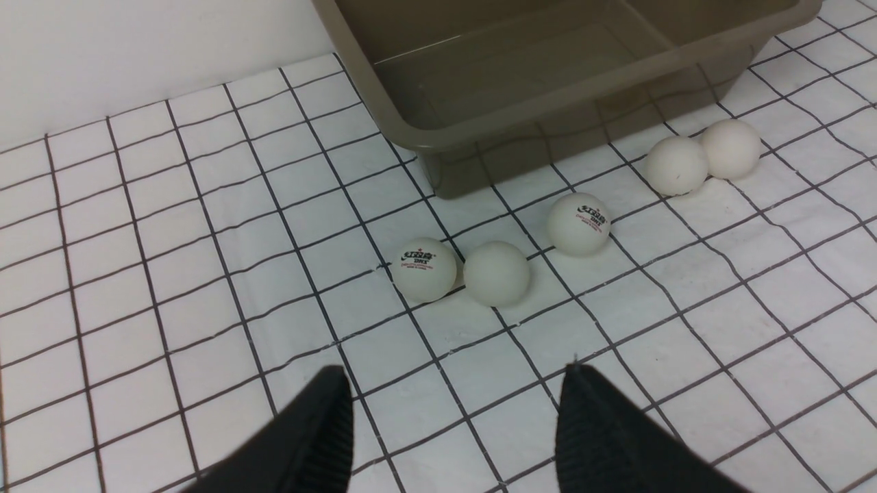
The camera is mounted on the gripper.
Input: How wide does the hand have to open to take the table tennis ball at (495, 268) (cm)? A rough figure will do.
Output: 4
